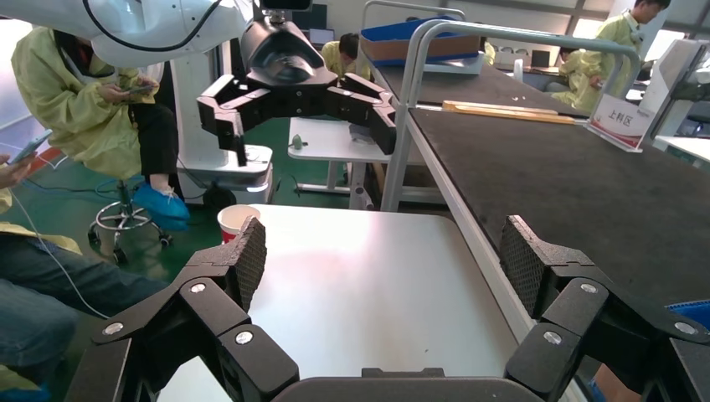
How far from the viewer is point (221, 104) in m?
0.283

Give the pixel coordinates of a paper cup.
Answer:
[237,220]

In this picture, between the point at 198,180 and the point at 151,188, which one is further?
the point at 198,180

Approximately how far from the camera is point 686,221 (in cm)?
61.8

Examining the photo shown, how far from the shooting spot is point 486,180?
69.9 centimetres

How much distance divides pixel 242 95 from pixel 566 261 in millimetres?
275

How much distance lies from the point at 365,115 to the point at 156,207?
1.551m

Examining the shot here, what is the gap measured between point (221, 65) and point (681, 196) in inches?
77.84

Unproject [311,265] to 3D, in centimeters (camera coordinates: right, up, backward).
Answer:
(-9.5, -12.8, -76.5)

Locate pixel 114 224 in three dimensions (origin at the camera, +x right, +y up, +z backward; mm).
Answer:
(-1302, -104, -1939)

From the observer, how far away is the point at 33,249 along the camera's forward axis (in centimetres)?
117.2

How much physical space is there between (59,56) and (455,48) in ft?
5.228

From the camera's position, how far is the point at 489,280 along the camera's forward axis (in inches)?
19.98

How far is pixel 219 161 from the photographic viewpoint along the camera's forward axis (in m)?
2.123

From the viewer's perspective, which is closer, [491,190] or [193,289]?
[193,289]

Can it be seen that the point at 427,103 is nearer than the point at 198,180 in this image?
Yes

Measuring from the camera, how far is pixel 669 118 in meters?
2.758

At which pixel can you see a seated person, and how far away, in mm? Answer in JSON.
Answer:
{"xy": [84, 108], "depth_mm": 1460}

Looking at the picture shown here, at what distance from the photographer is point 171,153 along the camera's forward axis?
165.0 cm
